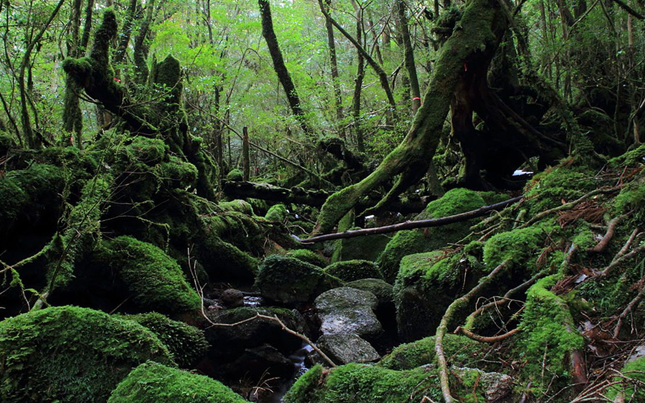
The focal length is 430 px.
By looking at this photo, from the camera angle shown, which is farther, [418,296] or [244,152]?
[244,152]

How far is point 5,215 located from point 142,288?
149cm

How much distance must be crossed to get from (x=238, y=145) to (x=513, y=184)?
15.2 meters

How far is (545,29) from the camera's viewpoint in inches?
403

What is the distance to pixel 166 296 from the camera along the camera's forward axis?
4671 mm

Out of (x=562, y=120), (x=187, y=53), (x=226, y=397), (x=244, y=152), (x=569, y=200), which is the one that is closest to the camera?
(x=226, y=397)

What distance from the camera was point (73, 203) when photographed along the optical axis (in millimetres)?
5003

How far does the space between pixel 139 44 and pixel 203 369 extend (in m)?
10.4

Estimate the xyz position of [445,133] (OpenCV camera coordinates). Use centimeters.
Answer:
(307, -169, 1073)

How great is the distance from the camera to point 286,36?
16831mm

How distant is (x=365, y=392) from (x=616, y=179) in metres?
3.74

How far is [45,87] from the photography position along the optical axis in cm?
1433

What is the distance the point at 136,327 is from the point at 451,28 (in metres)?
6.17

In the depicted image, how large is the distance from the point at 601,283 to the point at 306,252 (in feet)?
17.0

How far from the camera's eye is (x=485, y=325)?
3578 millimetres

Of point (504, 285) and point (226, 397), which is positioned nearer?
point (226, 397)

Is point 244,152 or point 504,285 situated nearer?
point 504,285

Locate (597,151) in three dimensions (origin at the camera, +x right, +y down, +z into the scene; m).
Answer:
(4.71, -0.86, 7.37)

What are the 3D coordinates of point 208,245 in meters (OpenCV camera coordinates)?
(-1.86, 0.72, 6.88)

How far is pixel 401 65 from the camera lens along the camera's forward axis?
1228 centimetres

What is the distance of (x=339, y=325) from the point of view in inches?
202

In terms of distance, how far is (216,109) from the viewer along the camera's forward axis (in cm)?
1548

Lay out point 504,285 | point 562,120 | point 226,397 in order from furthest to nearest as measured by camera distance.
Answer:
1. point 562,120
2. point 504,285
3. point 226,397
